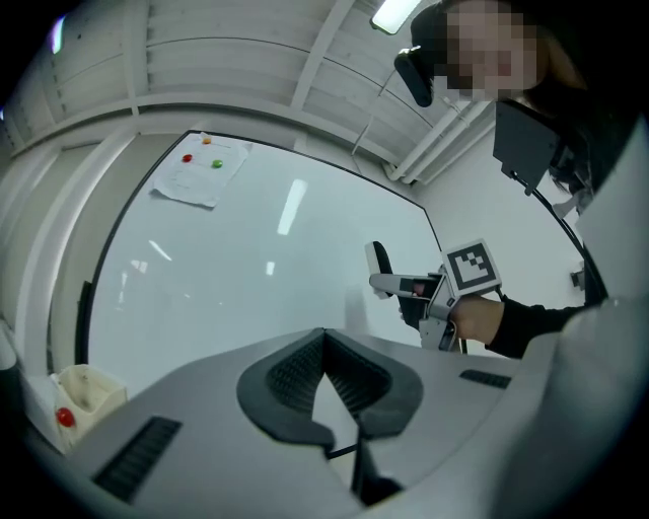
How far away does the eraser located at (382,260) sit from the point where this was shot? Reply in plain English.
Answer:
The eraser located at (382,260) has a depth from the camera of 28.6 centimetres.
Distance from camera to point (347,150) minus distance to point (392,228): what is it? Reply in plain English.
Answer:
The extra depth of point (347,150) over point (392,228) is 88.2 centimetres.
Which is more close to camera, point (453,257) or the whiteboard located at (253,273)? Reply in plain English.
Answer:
Between point (453,257) and the whiteboard located at (253,273), the one that comes first in depth is point (453,257).
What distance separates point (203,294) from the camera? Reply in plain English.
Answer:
The camera sees point (203,294) at a depth of 23.8 centimetres.
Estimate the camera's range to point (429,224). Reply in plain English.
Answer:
Point (429,224) is at a depth of 75.7 centimetres.
